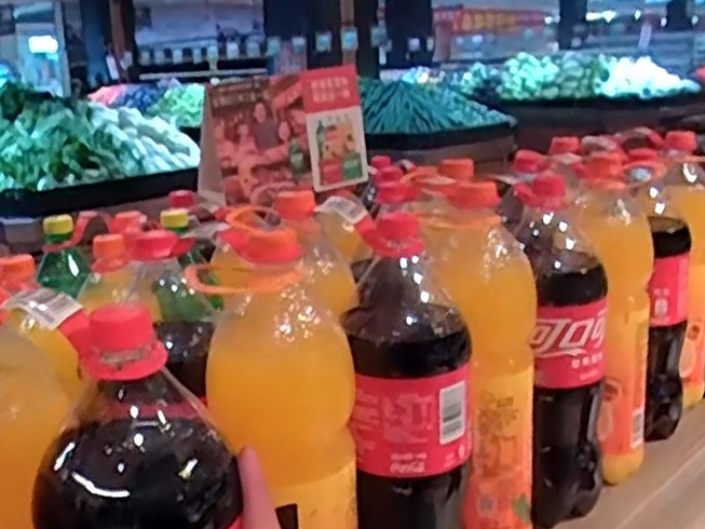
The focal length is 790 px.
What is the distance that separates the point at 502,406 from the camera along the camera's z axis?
0.652 m

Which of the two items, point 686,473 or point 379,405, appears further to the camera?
point 686,473

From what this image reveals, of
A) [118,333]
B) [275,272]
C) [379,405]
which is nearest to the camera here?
[118,333]

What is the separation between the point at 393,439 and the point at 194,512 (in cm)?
20.5

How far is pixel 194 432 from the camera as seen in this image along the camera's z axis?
0.399 m

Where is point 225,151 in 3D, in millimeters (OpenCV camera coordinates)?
(-150, -133, 927)

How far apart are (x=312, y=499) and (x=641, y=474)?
0.505 meters

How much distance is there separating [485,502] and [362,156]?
0.524 m

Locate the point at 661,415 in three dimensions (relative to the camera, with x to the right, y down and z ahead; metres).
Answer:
(0.355, 0.174, 0.936)

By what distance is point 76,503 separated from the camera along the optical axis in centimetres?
36.6

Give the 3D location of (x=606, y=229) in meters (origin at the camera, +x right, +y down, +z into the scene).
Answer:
(0.250, -0.035, 0.797)

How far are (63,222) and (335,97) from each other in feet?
1.263

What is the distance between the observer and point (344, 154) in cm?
103.0

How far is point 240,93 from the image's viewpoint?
93.8 centimetres

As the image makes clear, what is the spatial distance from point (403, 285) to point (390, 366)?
0.061 meters

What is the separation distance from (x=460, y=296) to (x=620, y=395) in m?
0.271

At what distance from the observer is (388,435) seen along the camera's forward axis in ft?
1.860

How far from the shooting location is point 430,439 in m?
0.573

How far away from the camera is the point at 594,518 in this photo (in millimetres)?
795

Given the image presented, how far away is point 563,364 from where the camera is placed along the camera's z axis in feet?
2.351

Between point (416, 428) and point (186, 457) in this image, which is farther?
point (416, 428)

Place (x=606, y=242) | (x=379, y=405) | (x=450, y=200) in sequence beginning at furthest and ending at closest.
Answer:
(x=606, y=242), (x=450, y=200), (x=379, y=405)
